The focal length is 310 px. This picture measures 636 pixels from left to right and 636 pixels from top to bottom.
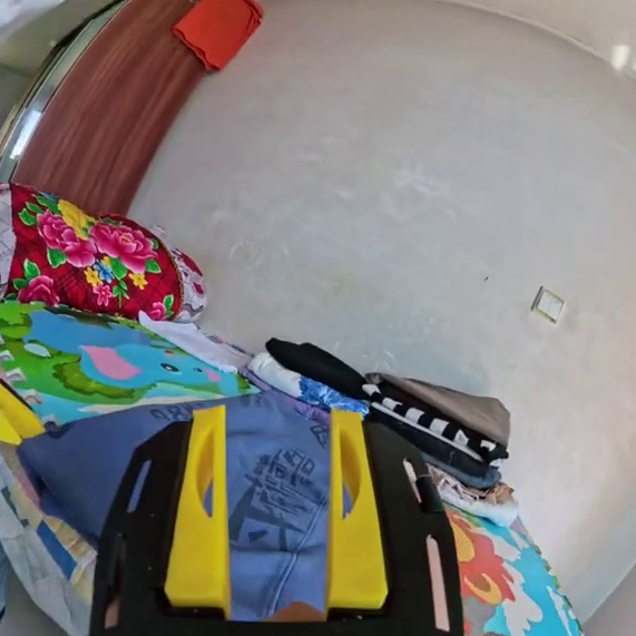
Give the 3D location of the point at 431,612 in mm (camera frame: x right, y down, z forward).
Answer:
(27, 57, 43)

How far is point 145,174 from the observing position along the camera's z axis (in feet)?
5.645

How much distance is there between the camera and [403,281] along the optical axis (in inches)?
50.89

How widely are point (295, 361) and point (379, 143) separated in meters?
1.102

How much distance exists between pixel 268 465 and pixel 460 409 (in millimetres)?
651

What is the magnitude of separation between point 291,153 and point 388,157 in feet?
1.508

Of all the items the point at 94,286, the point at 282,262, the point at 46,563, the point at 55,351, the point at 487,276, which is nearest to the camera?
the point at 46,563

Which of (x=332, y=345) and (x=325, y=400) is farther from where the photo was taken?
(x=332, y=345)

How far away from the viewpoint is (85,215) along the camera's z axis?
1091 mm

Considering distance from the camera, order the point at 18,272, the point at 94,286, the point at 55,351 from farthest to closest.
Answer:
the point at 94,286 > the point at 18,272 > the point at 55,351

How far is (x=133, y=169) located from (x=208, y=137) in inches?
18.75

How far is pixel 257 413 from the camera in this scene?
0.635 meters

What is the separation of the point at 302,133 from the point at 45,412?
1.611 m

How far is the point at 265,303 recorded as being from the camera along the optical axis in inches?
56.77

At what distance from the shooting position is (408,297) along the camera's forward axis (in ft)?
4.199

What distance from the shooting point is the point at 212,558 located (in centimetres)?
5.1

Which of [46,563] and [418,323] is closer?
[46,563]

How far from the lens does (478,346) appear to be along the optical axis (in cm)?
118.5

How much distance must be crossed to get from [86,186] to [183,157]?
1.866 ft

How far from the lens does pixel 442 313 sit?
1238 millimetres

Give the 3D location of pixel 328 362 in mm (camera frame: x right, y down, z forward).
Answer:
(36, 152, 1084)

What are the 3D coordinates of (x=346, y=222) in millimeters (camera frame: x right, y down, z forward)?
(130, -423, 1386)

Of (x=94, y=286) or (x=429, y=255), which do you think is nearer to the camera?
(x=94, y=286)
